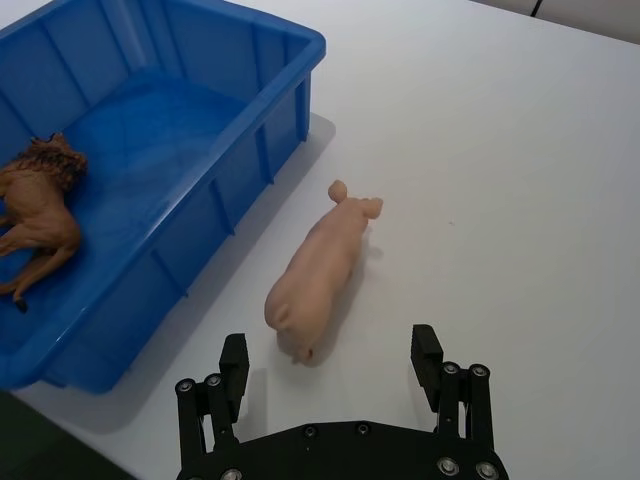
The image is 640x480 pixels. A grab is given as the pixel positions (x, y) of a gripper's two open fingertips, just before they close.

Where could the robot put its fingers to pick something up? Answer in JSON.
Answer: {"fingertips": [[283, 258], [367, 293]]}

